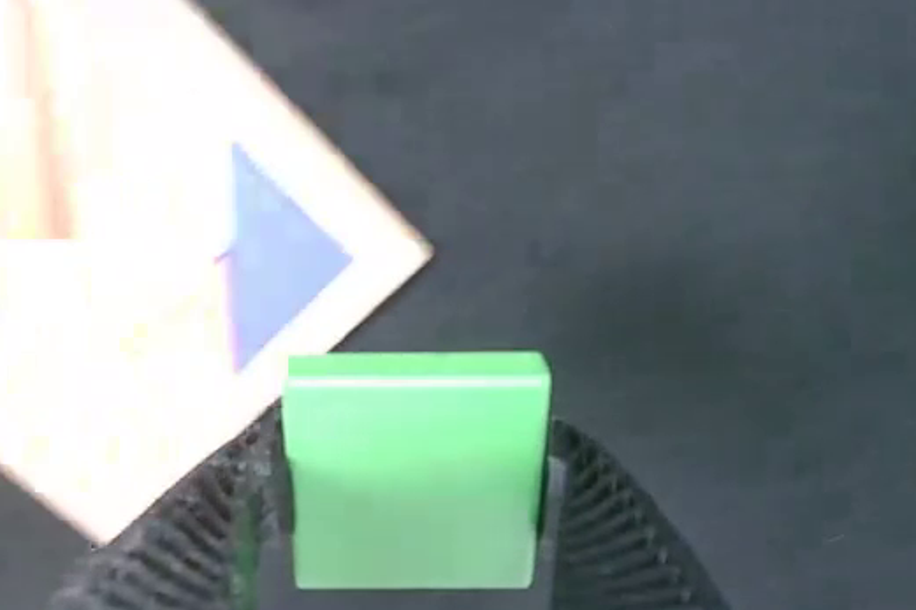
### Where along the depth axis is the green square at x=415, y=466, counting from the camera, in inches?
4.9 in

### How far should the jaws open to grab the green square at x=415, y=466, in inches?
1.6 in

